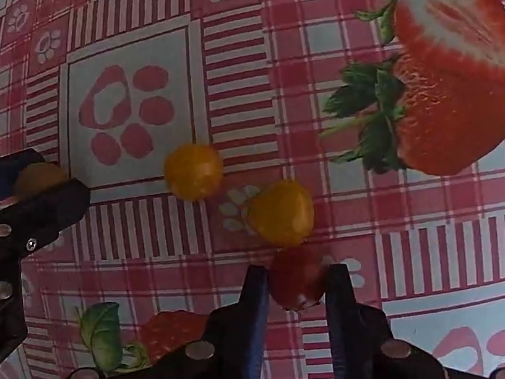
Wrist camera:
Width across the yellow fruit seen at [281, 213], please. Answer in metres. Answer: 0.021 metres
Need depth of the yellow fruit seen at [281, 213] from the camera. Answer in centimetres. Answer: 11.9 centimetres
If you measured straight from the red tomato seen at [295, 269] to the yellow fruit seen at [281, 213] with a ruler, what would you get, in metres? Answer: 0.018 metres
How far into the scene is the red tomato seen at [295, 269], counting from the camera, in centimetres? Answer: 11.5 centimetres
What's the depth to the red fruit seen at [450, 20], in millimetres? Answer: 129 millimetres
